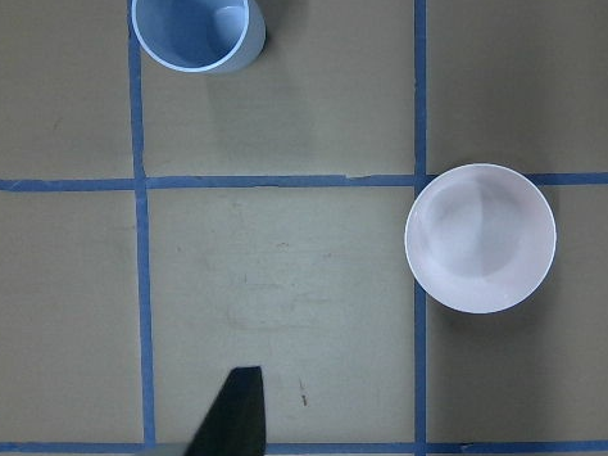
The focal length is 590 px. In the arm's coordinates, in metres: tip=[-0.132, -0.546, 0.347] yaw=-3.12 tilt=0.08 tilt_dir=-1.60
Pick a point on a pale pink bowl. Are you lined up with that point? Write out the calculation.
Pale pink bowl: pixel (482, 236)
Spot straight below the gripper: (412, 221)
Offset right in the image: about 0.061 m
Offset up in the image: about -0.018 m
Image right, in the arm's axes = (cos(yaw), sin(yaw)) = (cos(-3.12), sin(-3.12)) = (-1.000, -0.022)
Image up, in the arm's axes = (-sin(yaw), cos(yaw)) = (0.022, -1.000)
Move = offset right * image right + offset up * image up = 0.061 * (-1.000, -0.022) + (-0.018) * (0.022, -1.000) = (-0.061, 0.017) m
Goal = tip + move = (-0.132, -0.546) + (-0.061, 0.017) = (-0.193, -0.529) m
Length of the move = sqrt((-0.061)^2 + 0.017^2) = 0.063 m
Lined up (within 0.02 m)? 0.063 >= 0.02, so no
